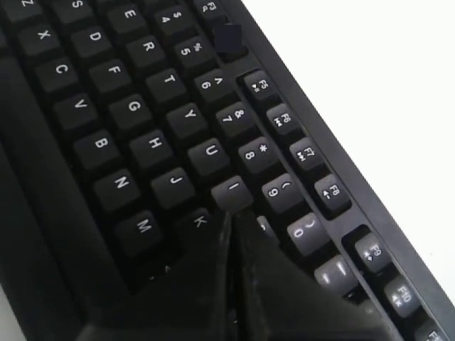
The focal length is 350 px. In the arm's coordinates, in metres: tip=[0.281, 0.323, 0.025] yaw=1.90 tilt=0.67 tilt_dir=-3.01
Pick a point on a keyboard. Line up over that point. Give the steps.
Keyboard: pixel (139, 128)
Spot straight below the gripper: (223, 255)
Gap right in the image ≈ -0.035 m
Gap up in the image ≈ 0.051 m
Image right, in the arm's axes = (cos(yaw), sin(yaw)) = (cos(1.90), sin(1.90)) = (-0.323, 0.946)
Image up, in the arm's axes = (-sin(yaw), cos(yaw)) = (-0.946, -0.323)
Move = gap right * image right + gap up * image up = -0.035 * (-0.323, 0.946) + 0.051 * (-0.946, -0.323) = (-0.037, -0.050) m
New position = tip + move = (0.281, 0.323) + (-0.037, -0.050) = (0.244, 0.273) m
Distance to move = sqrt((-0.037)^2 + (-0.050)^2) = 0.062 m
Lined up before moving (within 0.02 m)? 0.062 >= 0.02, so no
